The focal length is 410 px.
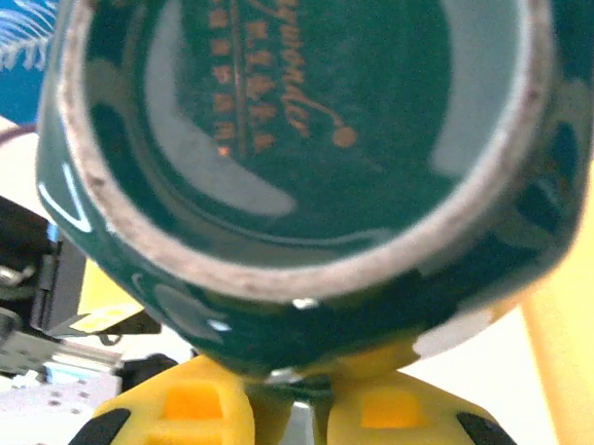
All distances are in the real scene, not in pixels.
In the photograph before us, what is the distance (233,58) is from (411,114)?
27 mm

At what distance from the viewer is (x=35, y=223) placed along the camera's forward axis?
274mm

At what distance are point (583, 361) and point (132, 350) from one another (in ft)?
1.552

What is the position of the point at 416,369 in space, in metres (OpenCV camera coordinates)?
(0.115, 0.142, 0.391)

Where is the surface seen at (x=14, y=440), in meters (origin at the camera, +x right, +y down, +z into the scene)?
(-0.301, 0.233, 0.421)

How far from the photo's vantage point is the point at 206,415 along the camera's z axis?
0.065m

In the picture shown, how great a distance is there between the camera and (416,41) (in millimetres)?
56

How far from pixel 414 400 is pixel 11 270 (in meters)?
0.284

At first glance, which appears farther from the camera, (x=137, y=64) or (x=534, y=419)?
(x=534, y=419)

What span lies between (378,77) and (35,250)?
0.928 ft

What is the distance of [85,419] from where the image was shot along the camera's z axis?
1.405 feet

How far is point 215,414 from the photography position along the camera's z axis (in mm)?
65

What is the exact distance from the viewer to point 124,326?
23.7 centimetres

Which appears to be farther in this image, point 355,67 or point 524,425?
point 524,425

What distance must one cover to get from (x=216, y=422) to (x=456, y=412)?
0.037 m

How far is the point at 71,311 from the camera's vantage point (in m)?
0.182

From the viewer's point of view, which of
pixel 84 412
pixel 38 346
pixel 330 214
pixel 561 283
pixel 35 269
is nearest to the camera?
pixel 330 214

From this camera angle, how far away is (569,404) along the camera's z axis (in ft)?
0.977

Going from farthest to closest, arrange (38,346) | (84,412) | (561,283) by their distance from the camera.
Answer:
(84,412) → (561,283) → (38,346)

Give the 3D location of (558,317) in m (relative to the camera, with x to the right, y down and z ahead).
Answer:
(0.210, 0.076, 0.327)

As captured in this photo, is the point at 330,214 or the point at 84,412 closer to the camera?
the point at 330,214

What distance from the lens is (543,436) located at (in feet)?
0.994
